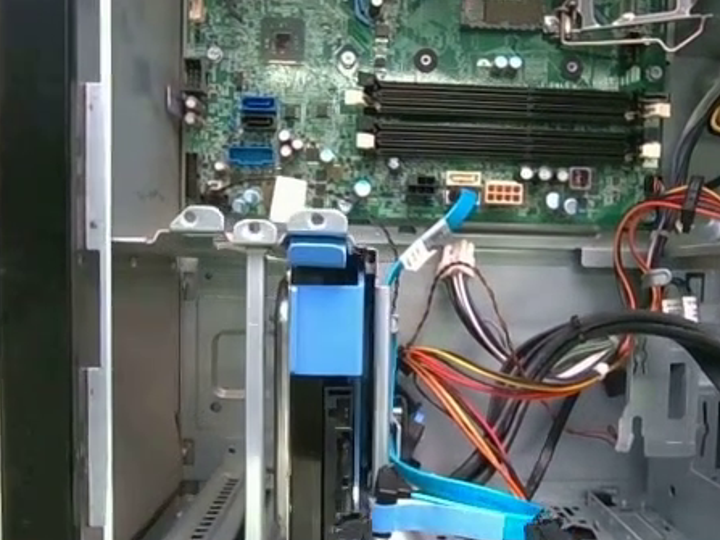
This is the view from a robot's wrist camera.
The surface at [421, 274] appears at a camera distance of 13 inches.
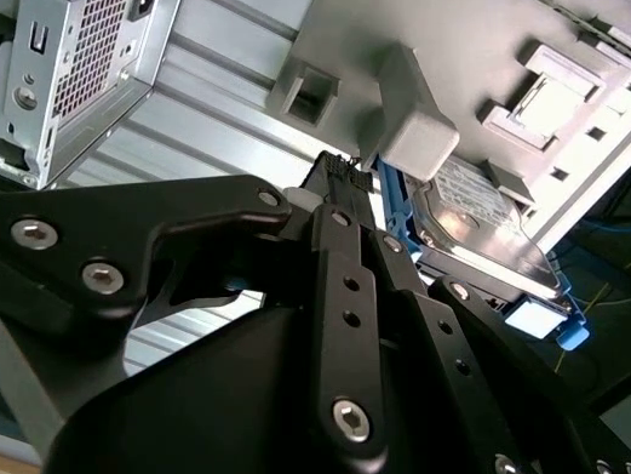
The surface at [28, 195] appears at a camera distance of 3 inches.
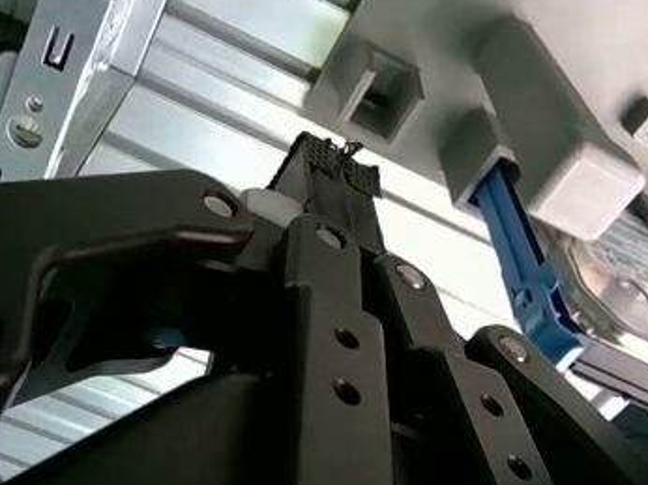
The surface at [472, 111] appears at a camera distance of 14 inches.
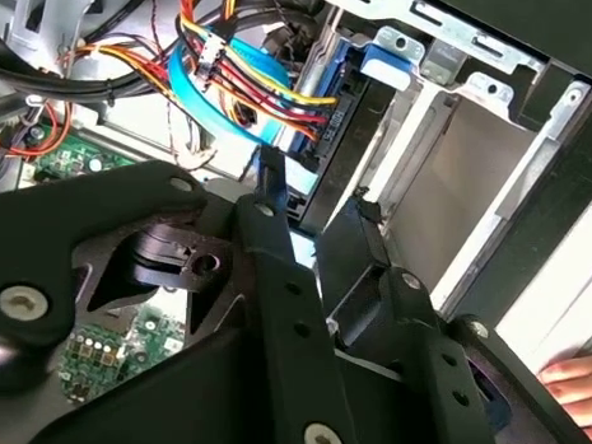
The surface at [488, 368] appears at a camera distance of 4 inches.
